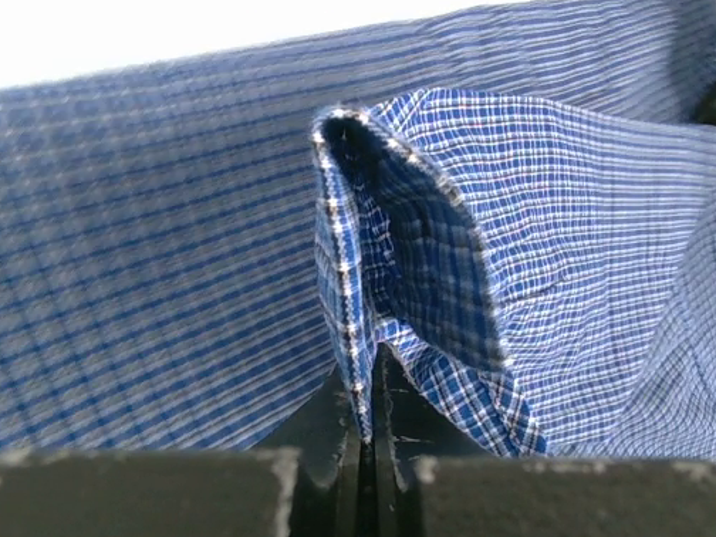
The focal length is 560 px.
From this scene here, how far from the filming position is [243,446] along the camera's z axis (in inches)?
7.91

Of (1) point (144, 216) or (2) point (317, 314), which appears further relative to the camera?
(2) point (317, 314)

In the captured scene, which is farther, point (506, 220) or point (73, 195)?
point (506, 220)

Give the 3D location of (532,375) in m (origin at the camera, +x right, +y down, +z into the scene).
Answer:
(0.089, 0.055, 0.279)

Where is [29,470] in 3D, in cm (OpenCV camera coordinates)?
(-2.1, 1.3, 3.5)

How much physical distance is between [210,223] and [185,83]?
5.1cm

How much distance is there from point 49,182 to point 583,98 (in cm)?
28.7

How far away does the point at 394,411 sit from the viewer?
0.095m

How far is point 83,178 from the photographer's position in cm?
17.8

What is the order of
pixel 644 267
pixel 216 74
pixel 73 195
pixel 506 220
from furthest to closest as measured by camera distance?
pixel 644 267 → pixel 506 220 → pixel 216 74 → pixel 73 195

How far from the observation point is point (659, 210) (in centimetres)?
35.8

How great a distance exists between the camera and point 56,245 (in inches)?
6.80

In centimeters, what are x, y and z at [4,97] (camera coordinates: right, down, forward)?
(-10.5, -5.1, 17.0)

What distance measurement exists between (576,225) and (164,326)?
22.2 cm

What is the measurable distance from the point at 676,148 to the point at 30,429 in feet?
1.285

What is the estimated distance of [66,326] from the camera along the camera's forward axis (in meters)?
0.172

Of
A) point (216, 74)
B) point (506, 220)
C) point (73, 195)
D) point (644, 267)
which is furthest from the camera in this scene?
point (644, 267)

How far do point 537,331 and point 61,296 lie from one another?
212 millimetres

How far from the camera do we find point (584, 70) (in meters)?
0.333

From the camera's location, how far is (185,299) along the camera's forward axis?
0.632ft

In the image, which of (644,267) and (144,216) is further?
(644,267)

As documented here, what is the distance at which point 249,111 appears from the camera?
21.2 centimetres
